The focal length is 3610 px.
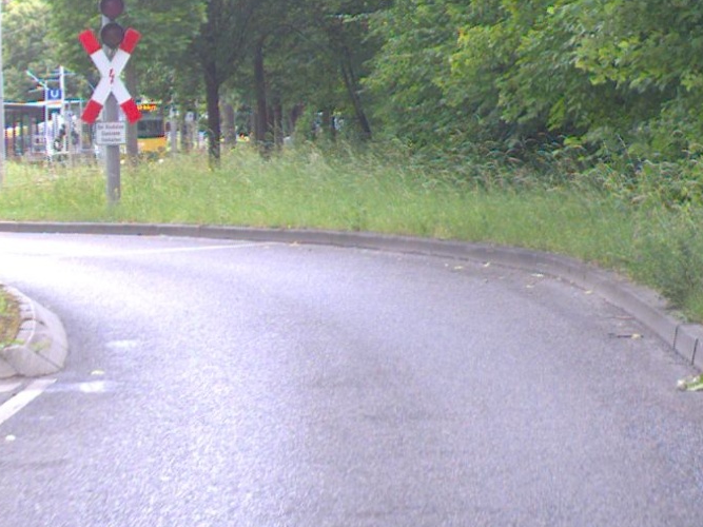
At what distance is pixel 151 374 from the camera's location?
64.2 feet

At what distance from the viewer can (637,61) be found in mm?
26504

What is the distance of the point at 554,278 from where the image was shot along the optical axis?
26.7 metres

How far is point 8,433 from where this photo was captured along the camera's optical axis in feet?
52.2

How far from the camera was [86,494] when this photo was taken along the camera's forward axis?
1350 centimetres

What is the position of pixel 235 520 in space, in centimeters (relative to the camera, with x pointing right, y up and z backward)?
(-40, -89, -1271)

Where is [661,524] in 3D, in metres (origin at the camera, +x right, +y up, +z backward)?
(1.05, -0.88, -12.23)

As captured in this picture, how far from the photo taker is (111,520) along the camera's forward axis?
42.2 ft

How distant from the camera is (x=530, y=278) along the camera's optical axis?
88.2ft

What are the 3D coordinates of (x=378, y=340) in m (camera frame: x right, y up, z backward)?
(0.16, -0.45, -21.21)

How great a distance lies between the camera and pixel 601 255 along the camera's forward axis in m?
27.1

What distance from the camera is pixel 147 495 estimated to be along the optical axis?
13.4 metres
